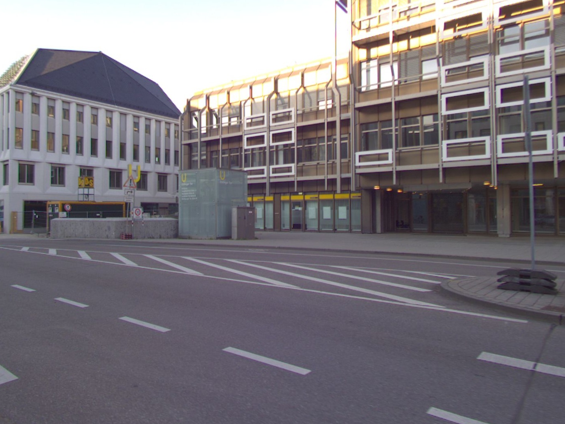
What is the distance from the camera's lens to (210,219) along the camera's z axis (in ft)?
77.3

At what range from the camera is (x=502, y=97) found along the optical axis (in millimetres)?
22674

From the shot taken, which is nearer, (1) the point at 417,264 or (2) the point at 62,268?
(2) the point at 62,268

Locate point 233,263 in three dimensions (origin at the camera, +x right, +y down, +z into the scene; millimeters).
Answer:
(-1405, 1429, 11564)

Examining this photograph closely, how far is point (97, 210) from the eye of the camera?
3436 centimetres

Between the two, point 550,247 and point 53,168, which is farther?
point 53,168

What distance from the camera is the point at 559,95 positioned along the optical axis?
2144 centimetres

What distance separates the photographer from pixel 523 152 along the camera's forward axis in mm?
21292

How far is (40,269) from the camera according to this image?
32.1ft

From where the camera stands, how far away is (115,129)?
42912 millimetres

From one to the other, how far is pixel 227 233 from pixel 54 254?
11491 mm

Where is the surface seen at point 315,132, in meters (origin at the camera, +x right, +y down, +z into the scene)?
(2.46, -5.84, 31.24)

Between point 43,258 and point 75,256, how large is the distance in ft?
3.13

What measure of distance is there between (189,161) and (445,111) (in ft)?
76.8

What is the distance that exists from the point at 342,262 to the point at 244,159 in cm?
3013

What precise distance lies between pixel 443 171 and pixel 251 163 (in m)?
15.8

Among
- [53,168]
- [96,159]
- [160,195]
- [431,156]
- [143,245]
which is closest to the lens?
[143,245]

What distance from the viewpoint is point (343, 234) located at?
30040mm

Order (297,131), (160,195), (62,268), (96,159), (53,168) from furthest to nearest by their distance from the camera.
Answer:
(160,195) → (96,159) → (53,168) → (297,131) → (62,268)

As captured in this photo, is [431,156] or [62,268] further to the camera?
[431,156]

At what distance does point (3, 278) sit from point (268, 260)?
7191 mm

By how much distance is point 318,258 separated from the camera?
14.1 metres

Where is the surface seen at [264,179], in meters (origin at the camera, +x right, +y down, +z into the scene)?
(-1.57, -2.59, 33.79)
